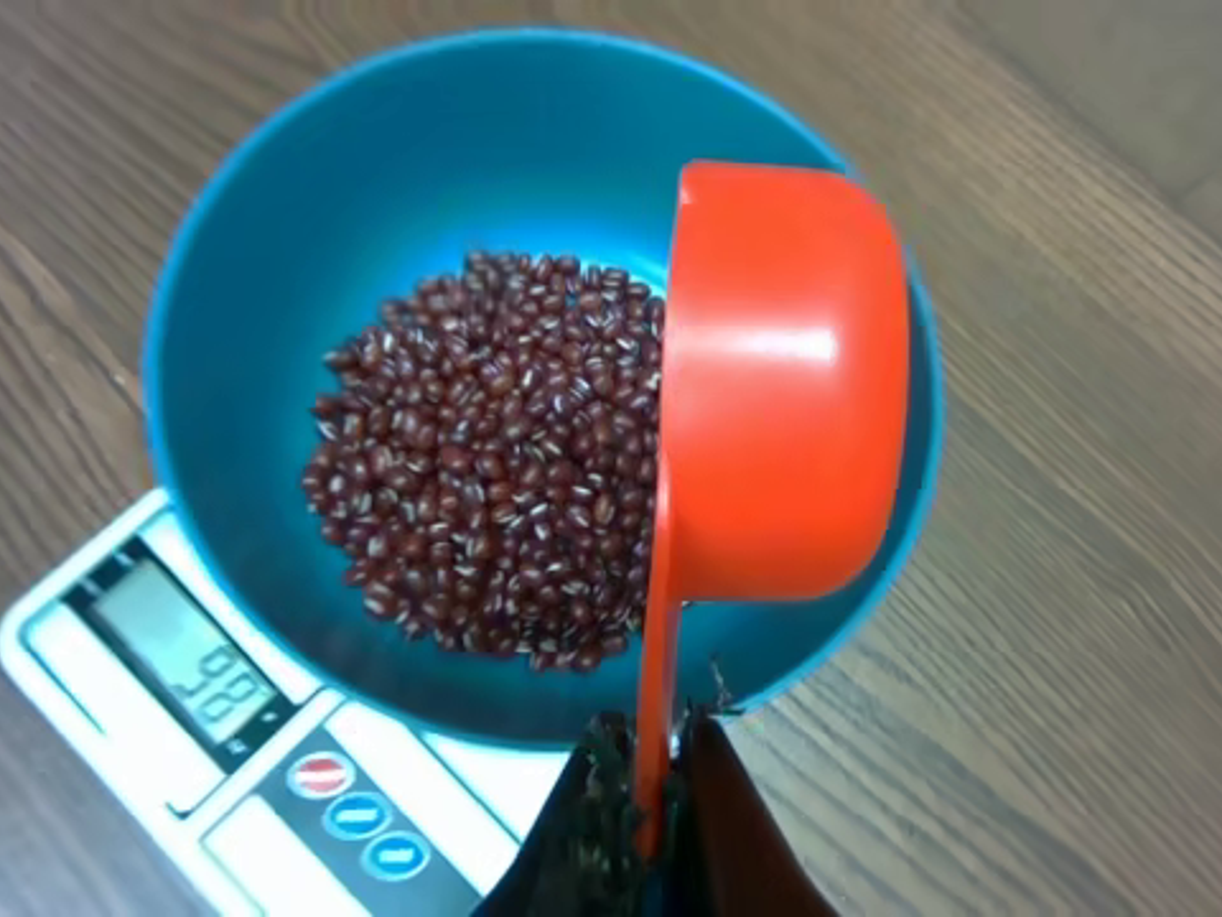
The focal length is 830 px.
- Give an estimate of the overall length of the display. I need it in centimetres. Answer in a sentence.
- Judging from the image, the display is about 5.1 centimetres long.
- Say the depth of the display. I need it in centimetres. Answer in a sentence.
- The picture puts the display at a depth of 21.9 centimetres.
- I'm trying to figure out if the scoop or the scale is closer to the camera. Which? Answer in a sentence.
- Of the two, the scoop and the scale, the one nearest the camera is the scoop.
